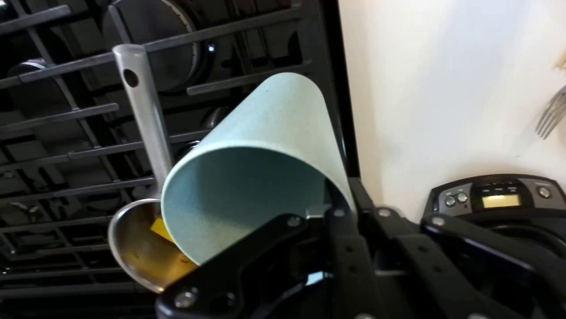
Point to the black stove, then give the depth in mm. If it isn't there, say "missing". x=248, y=82, 341 millimeters
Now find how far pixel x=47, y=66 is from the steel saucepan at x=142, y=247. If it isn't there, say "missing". 239 millimeters
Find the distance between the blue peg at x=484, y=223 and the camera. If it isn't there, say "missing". missing
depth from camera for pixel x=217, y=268 96 millimeters
